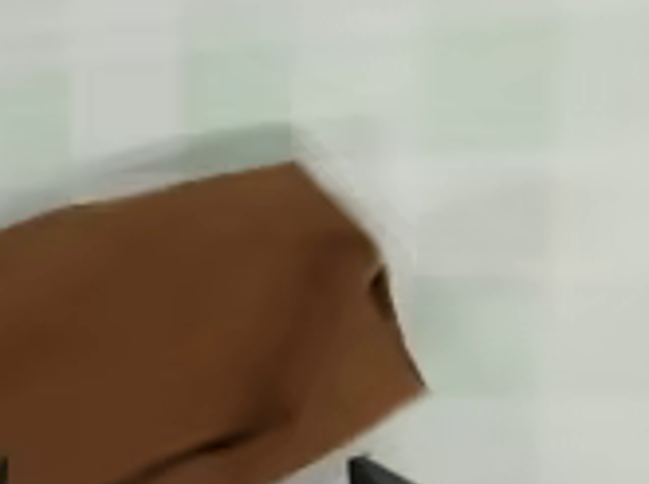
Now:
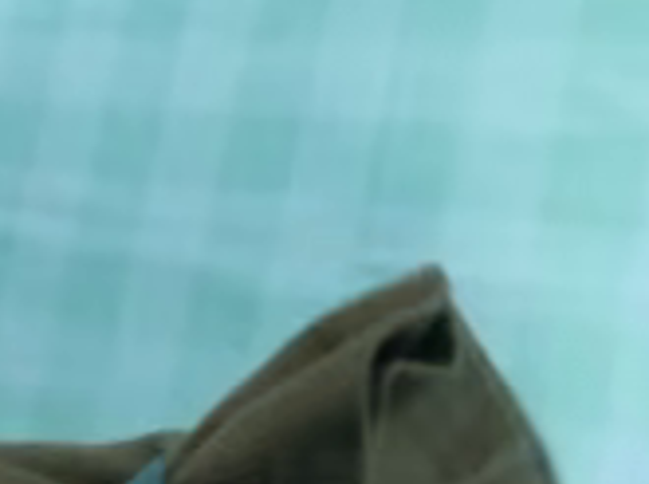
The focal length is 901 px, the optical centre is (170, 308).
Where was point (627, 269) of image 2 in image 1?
out of view
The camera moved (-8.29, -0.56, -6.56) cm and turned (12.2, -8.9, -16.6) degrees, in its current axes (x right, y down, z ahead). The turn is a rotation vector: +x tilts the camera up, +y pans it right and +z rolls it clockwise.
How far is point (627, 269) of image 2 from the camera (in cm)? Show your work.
In image 1: out of view, so can't triangulate
Depth ≈ 36.7 cm
